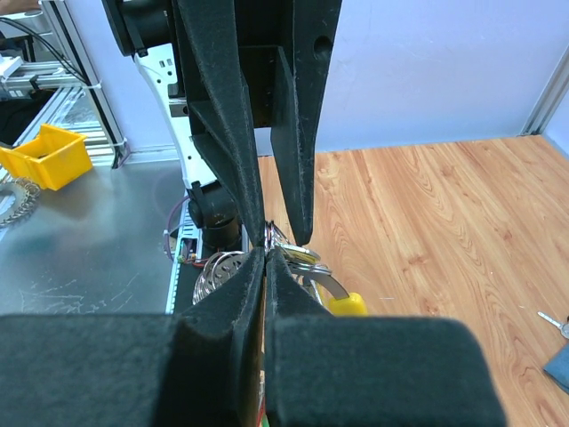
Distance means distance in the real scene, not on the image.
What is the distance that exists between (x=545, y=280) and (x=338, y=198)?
37.1 cm

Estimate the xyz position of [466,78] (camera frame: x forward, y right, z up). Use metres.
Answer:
(0.772, 0.416, 0.298)

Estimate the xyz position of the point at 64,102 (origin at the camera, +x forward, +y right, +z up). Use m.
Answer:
(1.021, -0.648, 0.324)

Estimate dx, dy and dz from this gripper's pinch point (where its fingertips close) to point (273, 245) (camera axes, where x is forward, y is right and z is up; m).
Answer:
(-0.002, 0.003, 0.005)

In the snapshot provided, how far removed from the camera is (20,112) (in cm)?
115.0

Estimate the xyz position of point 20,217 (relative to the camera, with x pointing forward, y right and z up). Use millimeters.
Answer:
(686, -525, -12)

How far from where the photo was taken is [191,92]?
0.167 meters

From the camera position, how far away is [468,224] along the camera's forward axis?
0.640 meters

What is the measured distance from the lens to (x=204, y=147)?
0.180 meters

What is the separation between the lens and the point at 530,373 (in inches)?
17.91

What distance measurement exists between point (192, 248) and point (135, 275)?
0.104 m

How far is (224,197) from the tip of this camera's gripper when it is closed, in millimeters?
379

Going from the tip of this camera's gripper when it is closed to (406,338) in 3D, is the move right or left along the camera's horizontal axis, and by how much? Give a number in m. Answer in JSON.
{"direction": "right", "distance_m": 0.018}

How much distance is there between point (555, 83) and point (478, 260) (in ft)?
1.701

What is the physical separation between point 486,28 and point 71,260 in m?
0.919

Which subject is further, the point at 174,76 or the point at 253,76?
the point at 174,76

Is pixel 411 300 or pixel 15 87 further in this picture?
pixel 15 87

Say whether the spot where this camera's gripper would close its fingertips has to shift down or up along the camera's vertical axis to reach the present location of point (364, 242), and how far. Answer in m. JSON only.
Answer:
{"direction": "down", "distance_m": 0.036}

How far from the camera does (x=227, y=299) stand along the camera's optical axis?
3.53 inches

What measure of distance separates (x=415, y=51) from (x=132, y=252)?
694 millimetres

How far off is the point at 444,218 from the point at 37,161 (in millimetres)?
799

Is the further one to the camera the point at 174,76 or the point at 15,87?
the point at 15,87

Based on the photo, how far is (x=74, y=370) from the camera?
0.030 m

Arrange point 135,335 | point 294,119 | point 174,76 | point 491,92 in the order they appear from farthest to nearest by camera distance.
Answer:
point 491,92, point 174,76, point 294,119, point 135,335

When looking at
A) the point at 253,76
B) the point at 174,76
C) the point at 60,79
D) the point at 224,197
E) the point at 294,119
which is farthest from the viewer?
the point at 60,79

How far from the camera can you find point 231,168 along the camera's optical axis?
0.538ft

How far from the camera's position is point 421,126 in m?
0.852
